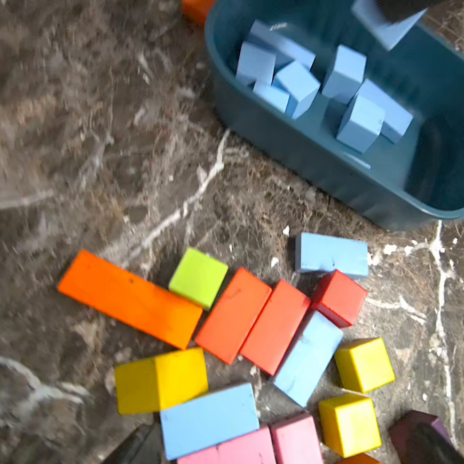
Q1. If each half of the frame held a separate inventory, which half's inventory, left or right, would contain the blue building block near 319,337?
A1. Right.

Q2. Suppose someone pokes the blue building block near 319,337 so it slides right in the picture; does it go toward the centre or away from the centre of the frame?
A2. Away from the centre.

